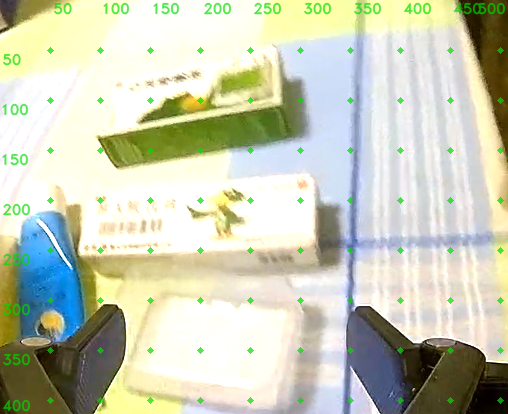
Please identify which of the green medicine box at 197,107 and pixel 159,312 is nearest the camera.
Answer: Pixel 159,312.
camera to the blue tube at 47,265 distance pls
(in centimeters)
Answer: About 29.6 centimetres.
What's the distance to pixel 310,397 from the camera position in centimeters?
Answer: About 23.9 centimetres.
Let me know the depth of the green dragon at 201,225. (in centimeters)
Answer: About 28.0 centimetres.
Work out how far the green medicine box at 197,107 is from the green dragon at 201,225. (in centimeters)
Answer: About 8.3 centimetres.
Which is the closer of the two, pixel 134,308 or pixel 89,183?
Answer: Pixel 134,308.
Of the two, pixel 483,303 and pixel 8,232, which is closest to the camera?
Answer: Pixel 483,303.
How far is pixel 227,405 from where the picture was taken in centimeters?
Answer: About 24.4 centimetres.
